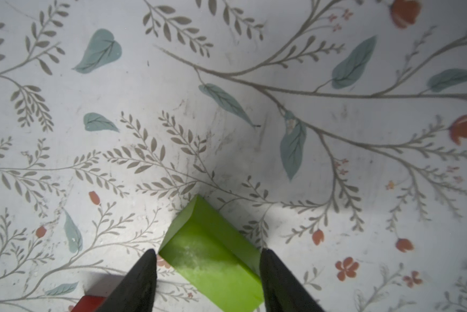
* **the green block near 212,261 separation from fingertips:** 0.3 centimeters
